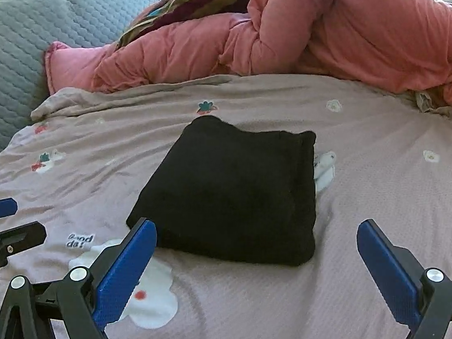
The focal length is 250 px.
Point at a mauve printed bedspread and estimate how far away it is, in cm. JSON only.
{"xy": [253, 336], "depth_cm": 16.5}
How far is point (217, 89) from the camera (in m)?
0.62
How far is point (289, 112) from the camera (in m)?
0.51
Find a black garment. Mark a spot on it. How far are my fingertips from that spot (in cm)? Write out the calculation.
Where the fingertips would meet: at (258, 221), depth ~ 12.9 cm
Black garment: at (230, 193), depth ~ 25.6 cm
Forward = object depth - fingertip depth = 25.6 - 12.9 = 12.7 cm
Right of the fingertips ~ -2.8 cm
Down from the fingertips ~ 0.5 cm
Total distance = sqrt(forward**2 + right**2 + down**2) = sqrt(12.7**2 + (-2.8)**2 + 0.5**2) = 13.0 cm
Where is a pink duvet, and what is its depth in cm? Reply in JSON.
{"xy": [341, 16], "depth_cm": 52.2}
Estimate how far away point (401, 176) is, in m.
0.32
